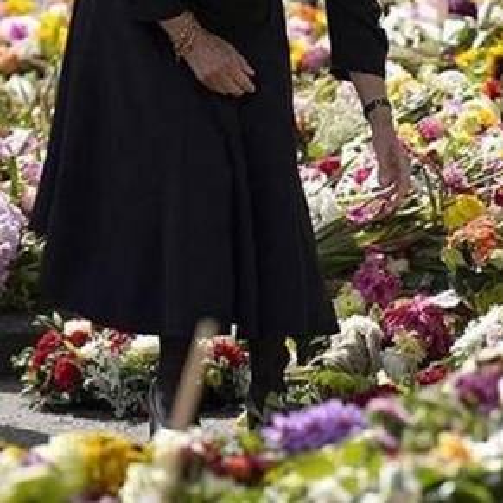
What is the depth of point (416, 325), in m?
16.338
